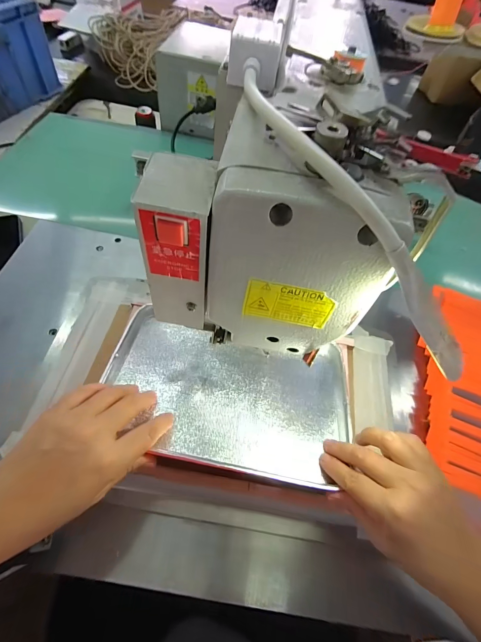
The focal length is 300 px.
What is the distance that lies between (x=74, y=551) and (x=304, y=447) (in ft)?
0.938

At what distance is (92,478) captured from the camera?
0.223 meters

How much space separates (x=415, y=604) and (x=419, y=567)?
11.6 centimetres

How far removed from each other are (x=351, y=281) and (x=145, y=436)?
8.15 inches

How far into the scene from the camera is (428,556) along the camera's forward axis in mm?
231

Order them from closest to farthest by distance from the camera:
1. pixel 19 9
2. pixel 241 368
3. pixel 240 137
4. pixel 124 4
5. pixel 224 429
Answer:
pixel 240 137 → pixel 224 429 → pixel 241 368 → pixel 19 9 → pixel 124 4

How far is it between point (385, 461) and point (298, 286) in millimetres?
178

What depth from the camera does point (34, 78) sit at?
68.5 cm

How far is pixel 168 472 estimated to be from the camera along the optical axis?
28.7 centimetres

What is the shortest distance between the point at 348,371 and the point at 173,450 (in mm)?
230

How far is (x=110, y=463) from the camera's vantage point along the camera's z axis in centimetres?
23.4

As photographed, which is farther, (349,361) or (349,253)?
(349,361)

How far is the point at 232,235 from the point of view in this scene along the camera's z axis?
0.576ft

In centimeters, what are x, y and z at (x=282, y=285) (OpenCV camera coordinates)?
(2.7, -2.3, 19.5)

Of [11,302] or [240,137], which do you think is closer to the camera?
[240,137]

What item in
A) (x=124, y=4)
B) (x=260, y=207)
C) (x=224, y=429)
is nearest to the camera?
(x=260, y=207)

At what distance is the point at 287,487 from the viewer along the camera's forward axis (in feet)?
0.978

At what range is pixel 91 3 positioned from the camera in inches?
35.57

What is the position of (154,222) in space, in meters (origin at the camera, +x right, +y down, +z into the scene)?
(-0.049, -0.056, 0.174)

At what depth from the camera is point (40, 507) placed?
204 mm

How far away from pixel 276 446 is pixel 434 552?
14.6 cm

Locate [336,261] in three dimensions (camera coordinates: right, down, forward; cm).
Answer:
(5.6, -3.4, 17.7)

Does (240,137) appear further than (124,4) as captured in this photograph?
No
